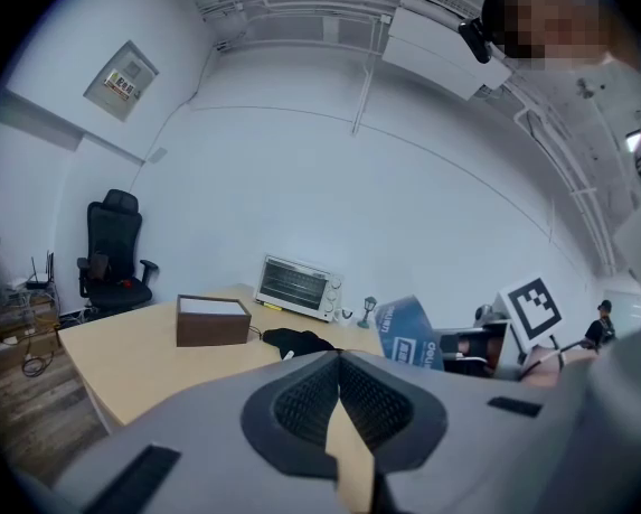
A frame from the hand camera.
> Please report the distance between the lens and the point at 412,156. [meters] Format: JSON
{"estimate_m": 1.076}
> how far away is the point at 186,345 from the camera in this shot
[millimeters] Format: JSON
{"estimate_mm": 347}
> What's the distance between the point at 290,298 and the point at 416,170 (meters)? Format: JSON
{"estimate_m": 1.240}
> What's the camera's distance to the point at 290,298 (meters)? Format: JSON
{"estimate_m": 0.829}
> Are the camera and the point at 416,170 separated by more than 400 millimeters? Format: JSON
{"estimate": true}
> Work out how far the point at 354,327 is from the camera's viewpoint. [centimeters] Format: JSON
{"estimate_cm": 87.7}
